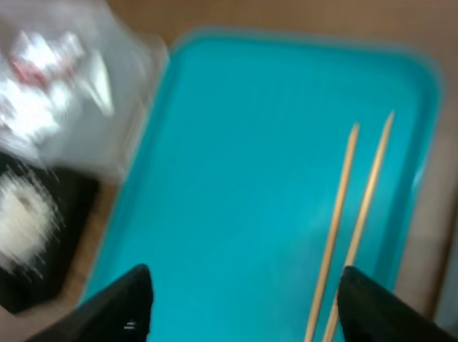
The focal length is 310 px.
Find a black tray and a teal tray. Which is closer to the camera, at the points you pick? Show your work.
Black tray: pixel (19, 289), depth ≈ 41.3 cm
Teal tray: pixel (222, 216), depth ≈ 33.0 cm
Depths: 33.0 < 41.3
Answer: teal tray
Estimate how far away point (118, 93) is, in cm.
41.9
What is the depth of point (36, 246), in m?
0.419
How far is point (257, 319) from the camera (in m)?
0.295
